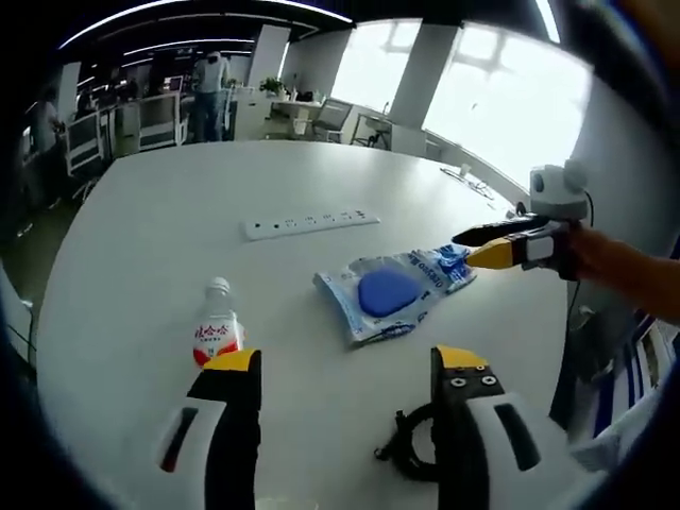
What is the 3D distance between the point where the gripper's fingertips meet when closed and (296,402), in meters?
0.125

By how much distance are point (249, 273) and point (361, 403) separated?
0.221m

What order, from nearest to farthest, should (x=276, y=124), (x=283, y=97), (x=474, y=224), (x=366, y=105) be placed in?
(x=474, y=224), (x=283, y=97), (x=366, y=105), (x=276, y=124)

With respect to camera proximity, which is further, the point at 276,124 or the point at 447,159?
the point at 276,124

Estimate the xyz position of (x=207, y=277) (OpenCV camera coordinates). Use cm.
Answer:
(-18.9, 3.3, 26.2)

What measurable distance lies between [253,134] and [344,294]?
2976 millimetres

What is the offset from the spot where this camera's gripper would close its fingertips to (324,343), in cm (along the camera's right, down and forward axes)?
(-2.3, 5.5, 12.2)

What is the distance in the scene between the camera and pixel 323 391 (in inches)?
7.93

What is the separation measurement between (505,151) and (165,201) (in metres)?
2.597

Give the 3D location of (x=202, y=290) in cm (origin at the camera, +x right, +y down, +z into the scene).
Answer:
(-18.7, 4.8, 24.4)

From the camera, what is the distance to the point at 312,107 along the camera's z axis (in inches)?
112.36

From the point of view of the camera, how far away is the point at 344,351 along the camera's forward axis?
0.246m

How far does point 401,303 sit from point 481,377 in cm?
24.2

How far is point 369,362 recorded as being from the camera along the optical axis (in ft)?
0.793

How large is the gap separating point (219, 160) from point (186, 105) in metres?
2.457

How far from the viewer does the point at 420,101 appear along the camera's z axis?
225.4 cm

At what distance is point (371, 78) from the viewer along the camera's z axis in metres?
2.779

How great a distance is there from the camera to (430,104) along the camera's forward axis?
85.18 inches

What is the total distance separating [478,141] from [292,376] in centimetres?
263.8

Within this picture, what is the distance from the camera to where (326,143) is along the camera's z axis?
36.26 inches

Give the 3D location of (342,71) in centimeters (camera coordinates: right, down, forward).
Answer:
(-7.1, -341.2, 318.0)

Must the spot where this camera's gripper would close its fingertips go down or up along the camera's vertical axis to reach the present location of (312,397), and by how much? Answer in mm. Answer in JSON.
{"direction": "down", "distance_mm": 97}

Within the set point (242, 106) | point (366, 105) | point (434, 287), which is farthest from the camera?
point (366, 105)

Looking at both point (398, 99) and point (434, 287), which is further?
point (398, 99)

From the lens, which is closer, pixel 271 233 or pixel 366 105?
pixel 271 233

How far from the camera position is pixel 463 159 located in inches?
81.81

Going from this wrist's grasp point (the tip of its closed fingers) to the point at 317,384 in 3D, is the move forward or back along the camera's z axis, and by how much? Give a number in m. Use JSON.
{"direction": "forward", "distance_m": 0.082}
